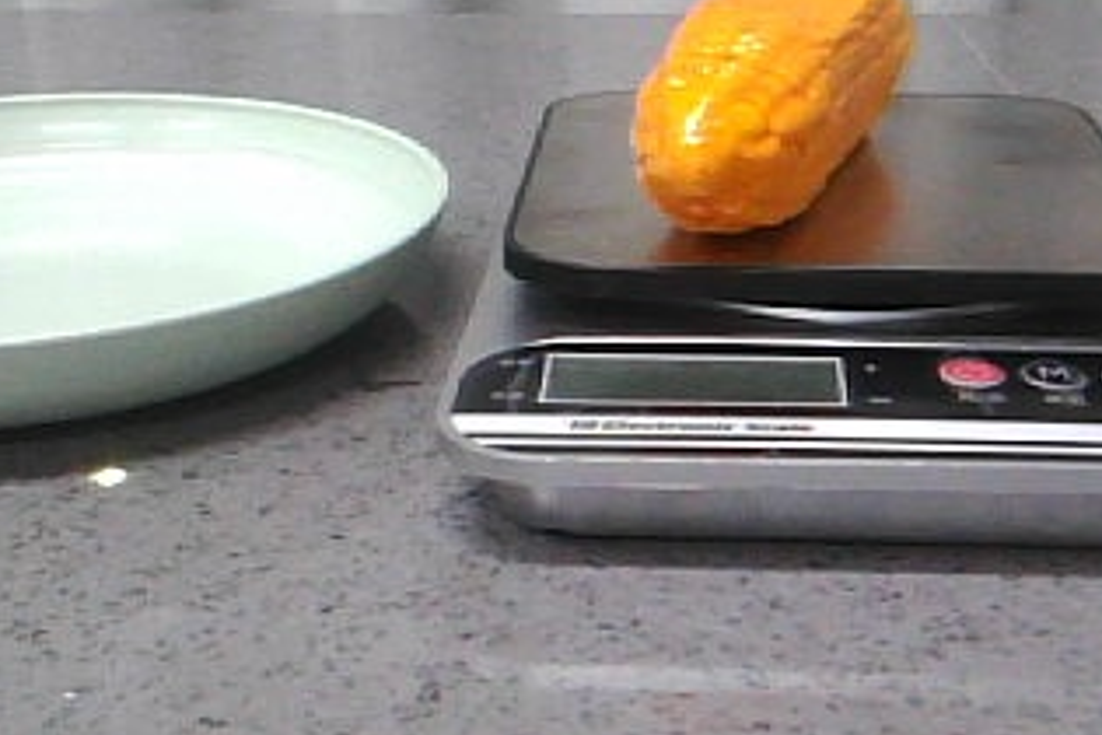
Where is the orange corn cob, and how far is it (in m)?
(764, 92), 0.317 m
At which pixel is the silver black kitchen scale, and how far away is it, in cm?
(634, 376), 32.2 cm
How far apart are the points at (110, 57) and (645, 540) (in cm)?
57.5
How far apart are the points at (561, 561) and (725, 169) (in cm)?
7.6
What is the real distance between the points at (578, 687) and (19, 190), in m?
0.266
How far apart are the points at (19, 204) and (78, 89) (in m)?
0.334
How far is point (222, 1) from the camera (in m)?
0.835
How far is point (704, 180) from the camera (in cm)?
30.7
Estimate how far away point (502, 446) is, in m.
0.292
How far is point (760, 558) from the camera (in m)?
0.292
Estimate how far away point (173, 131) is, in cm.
47.9
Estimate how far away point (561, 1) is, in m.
0.796
